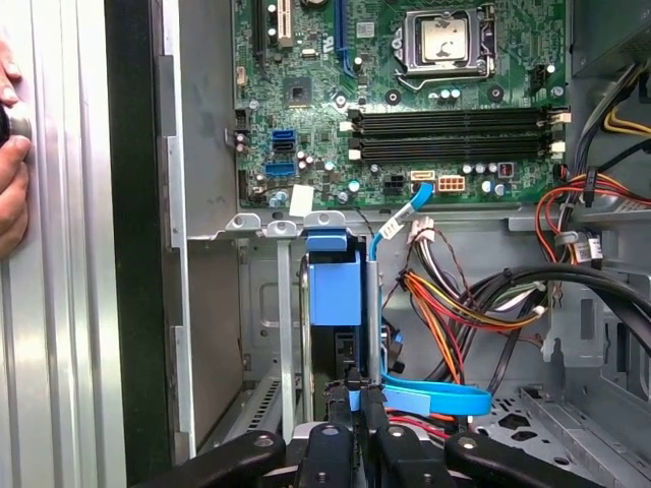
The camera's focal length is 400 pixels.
Prompt: For this image, determine the depth of the disk at (336, 290). Measure in cm.
Response: 17.0

Prompt: What's the distance to the motherboard at (407, 90) from the camera position in cm?
Response: 30.3

Prompt: Who's closer to the camera, the point at (378, 442) or the point at (59, 15)?
Response: point at (378, 442)

Prompt: what depth is the point at (430, 63) at
Measure in cm.
Response: 29.7

Prompt: i need the depth for the point at (99, 451)
Measure in cm.
Response: 35.0

